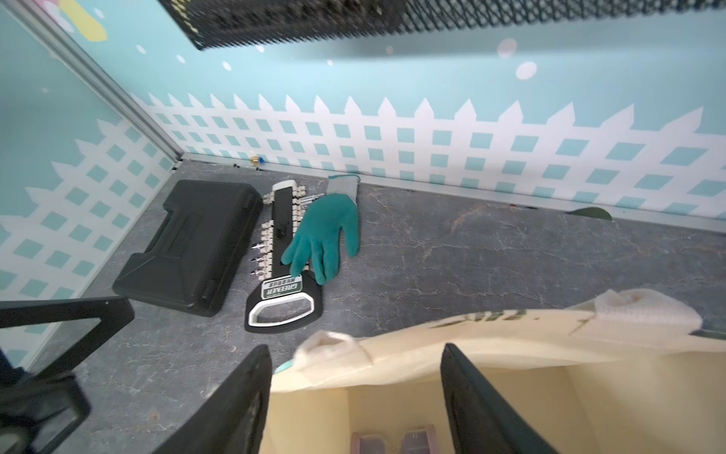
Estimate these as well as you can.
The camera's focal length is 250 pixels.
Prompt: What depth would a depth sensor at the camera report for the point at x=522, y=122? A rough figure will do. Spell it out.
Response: fourteen inches

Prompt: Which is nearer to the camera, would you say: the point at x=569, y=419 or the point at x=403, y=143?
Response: the point at x=569, y=419

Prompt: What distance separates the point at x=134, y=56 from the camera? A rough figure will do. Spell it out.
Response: twenty inches

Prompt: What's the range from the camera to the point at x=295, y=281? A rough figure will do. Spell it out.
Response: seventeen inches

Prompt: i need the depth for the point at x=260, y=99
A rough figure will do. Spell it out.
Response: nineteen inches

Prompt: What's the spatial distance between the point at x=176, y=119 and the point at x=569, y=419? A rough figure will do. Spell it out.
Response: thirty-five inches

